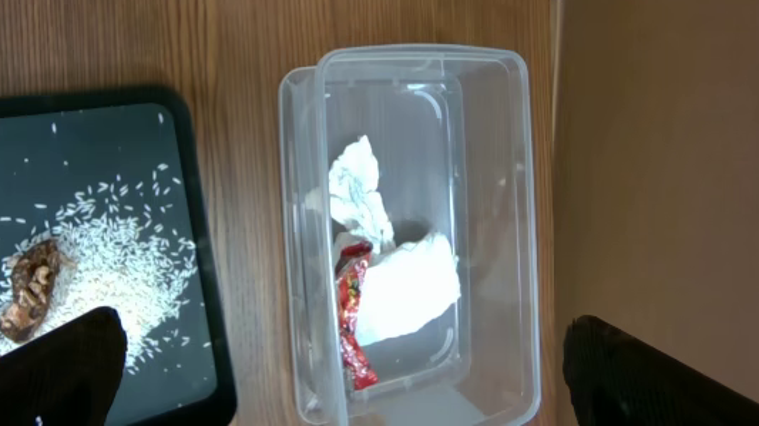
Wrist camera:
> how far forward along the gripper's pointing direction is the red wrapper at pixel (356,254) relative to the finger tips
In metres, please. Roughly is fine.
Approx. 0.24 m.
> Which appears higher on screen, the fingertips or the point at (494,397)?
In the 2D image, the fingertips appear higher than the point at (494,397).
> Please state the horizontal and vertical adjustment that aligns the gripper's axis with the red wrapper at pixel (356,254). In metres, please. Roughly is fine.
In the gripper's own frame, pointing the fingers straight at the red wrapper at pixel (356,254) calls for a shift of 0.01 m right and 0.16 m down.
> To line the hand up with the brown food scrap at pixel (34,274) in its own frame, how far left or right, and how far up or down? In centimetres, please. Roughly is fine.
To center the brown food scrap at pixel (34,274) on the tool axis, the gripper moves 22 cm left and 13 cm down.
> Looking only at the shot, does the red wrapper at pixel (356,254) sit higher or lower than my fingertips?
The red wrapper at pixel (356,254) is higher in the shot.
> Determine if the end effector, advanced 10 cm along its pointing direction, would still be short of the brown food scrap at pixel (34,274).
Yes.
